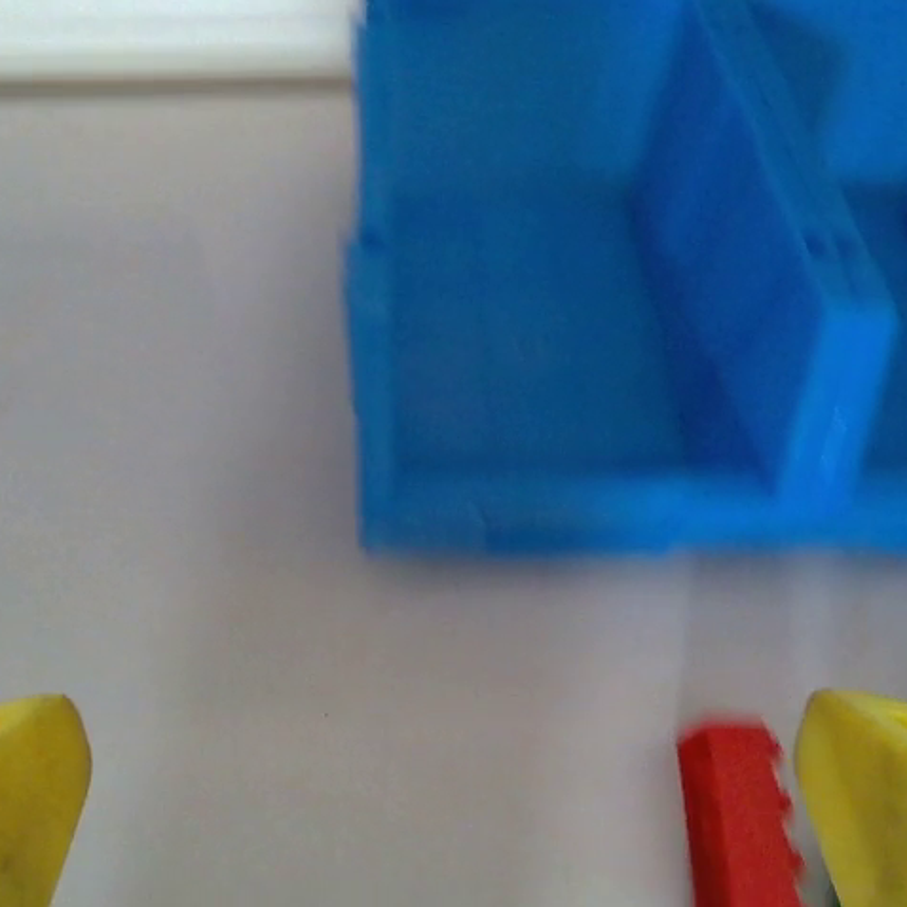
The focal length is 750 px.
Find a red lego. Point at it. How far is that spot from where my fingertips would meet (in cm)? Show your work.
Where the fingertips would meet: pixel (440, 732), depth: about 9.4 cm
Red lego: pixel (744, 858), depth: about 21.3 cm
Ahead = object depth - fingertip depth = 21.3 - 9.4 = 11.9 cm
Right of the fingertips: about 9.0 cm
Down from the fingertips: about 8.2 cm
Straight-line distance = sqrt(ahead^2 + right^2 + down^2) = sqrt(11.9^2 + 9.0^2 + 8.2^2) = 17.0 cm
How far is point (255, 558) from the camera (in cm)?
29.3
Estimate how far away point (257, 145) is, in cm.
43.5
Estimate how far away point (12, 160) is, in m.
0.422
